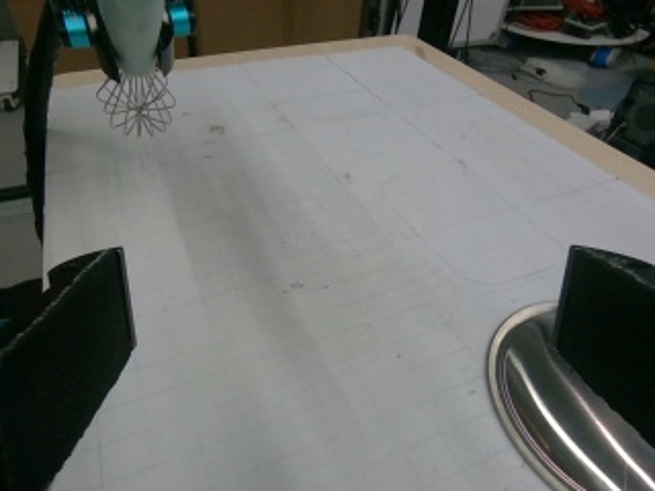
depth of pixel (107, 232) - 0.335 metres
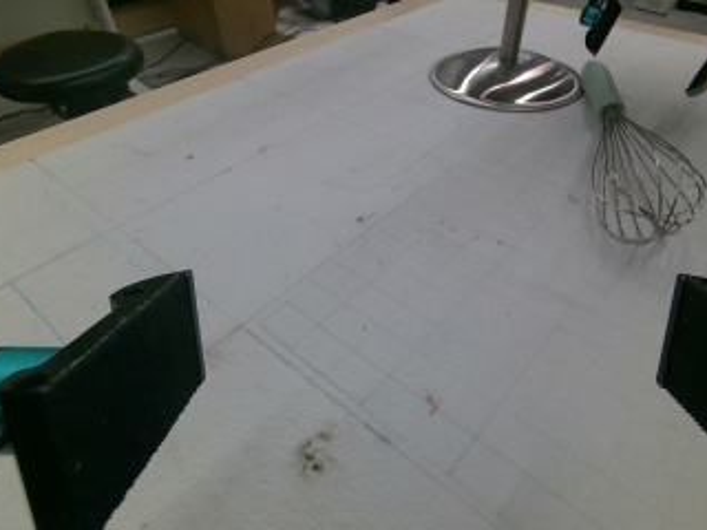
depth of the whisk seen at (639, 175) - 0.337 metres
